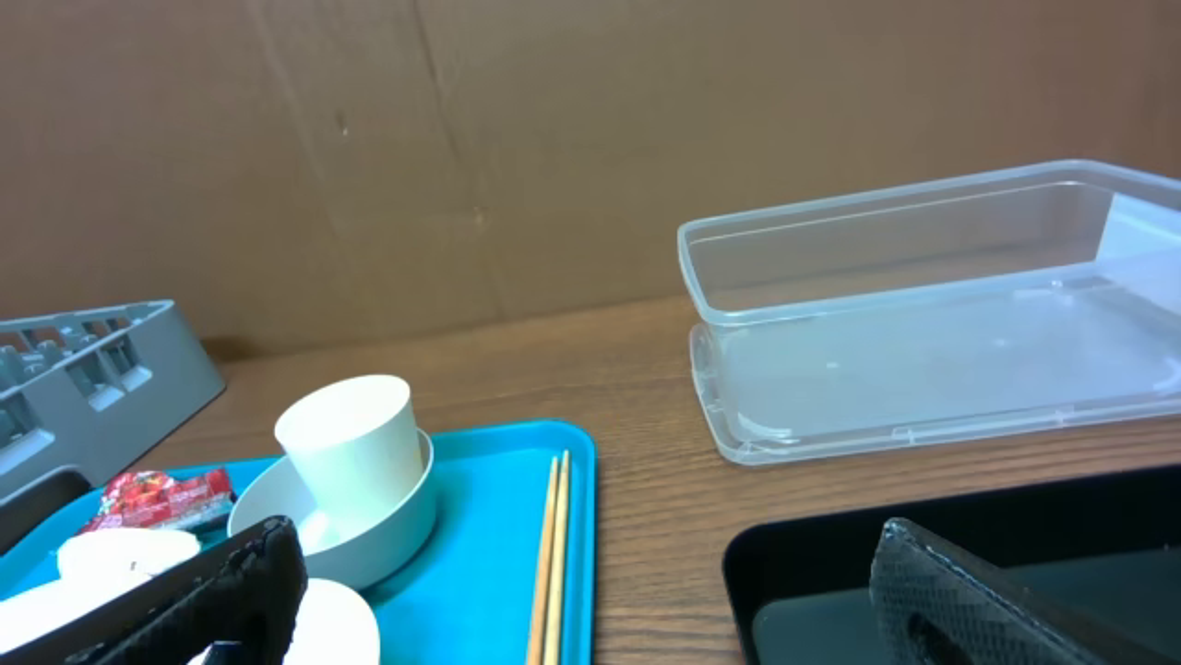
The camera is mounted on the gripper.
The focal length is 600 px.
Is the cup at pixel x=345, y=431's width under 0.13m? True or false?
True
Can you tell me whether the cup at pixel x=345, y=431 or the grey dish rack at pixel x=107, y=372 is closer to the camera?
cup
